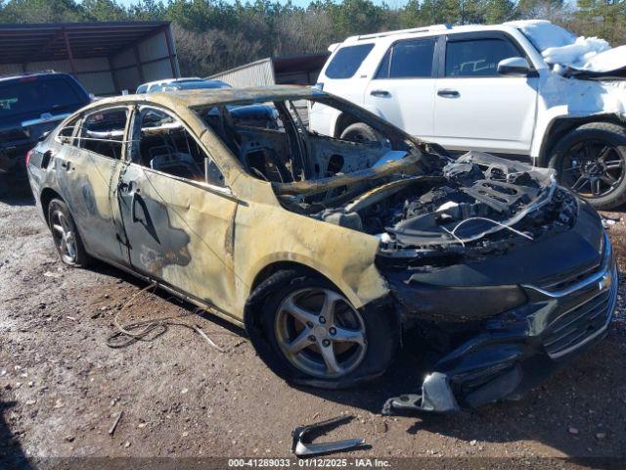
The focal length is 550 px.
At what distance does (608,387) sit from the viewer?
2959mm

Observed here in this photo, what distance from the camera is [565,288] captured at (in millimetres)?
2709

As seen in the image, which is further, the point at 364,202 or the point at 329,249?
the point at 364,202

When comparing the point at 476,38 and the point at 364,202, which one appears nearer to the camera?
the point at 364,202

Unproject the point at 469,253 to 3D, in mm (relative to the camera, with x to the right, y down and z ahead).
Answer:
(768, 89, 2709)

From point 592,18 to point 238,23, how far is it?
3006 centimetres

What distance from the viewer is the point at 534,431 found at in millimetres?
2713

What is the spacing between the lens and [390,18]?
5322 centimetres

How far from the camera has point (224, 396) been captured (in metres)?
3.21

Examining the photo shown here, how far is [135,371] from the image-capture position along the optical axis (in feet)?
11.6

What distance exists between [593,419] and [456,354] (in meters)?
0.81

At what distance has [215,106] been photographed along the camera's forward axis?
12.7ft

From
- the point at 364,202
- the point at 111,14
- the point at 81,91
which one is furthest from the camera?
the point at 111,14

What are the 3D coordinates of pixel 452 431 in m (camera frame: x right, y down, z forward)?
(0.70, 0.98, 2.76)

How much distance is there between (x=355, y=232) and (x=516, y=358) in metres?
0.97

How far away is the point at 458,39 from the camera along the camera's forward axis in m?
6.59

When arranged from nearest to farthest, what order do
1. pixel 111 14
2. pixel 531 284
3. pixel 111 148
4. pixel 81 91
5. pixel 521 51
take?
1. pixel 531 284
2. pixel 111 148
3. pixel 521 51
4. pixel 81 91
5. pixel 111 14

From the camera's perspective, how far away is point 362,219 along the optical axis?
329 cm

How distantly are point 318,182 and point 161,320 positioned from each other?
5.37 ft

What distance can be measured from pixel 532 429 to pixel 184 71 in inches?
1577

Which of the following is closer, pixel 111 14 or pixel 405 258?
pixel 405 258

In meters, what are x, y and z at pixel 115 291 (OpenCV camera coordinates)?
(-1.70, 0.48, 4.75)

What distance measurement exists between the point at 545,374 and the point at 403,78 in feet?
16.9
